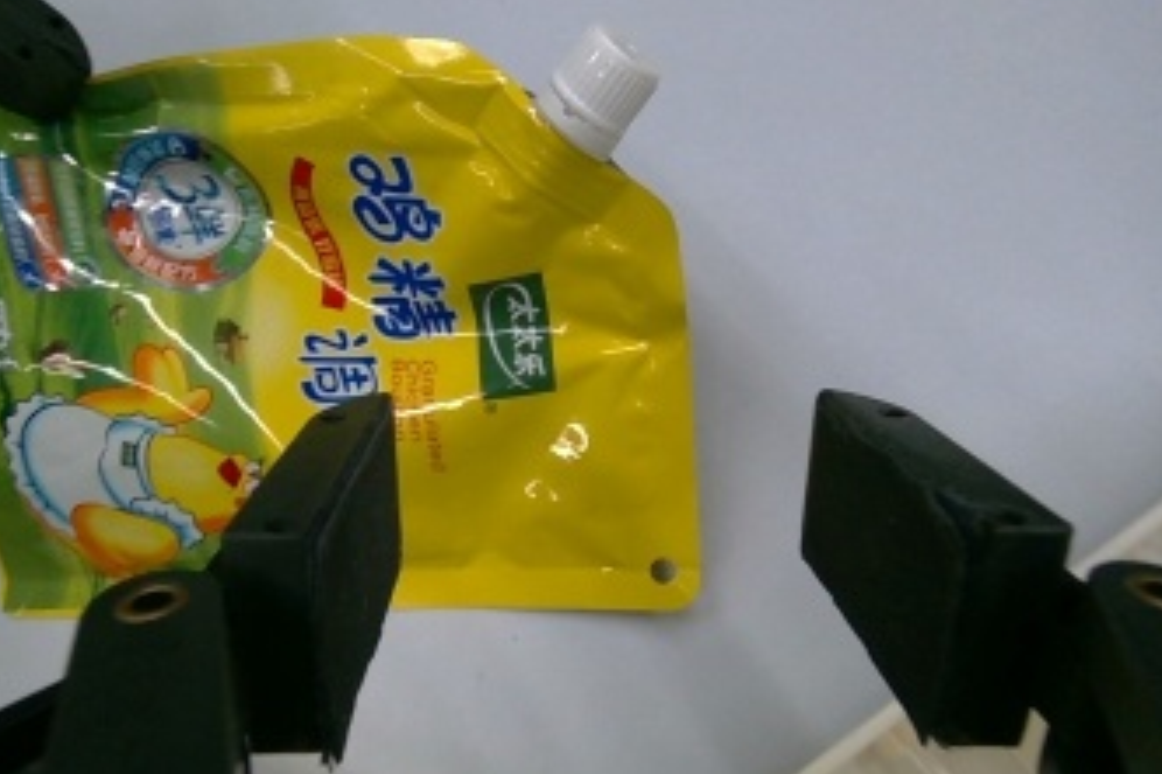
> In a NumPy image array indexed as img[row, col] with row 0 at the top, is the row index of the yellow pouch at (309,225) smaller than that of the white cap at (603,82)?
no
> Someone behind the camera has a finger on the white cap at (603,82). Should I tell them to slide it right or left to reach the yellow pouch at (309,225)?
left
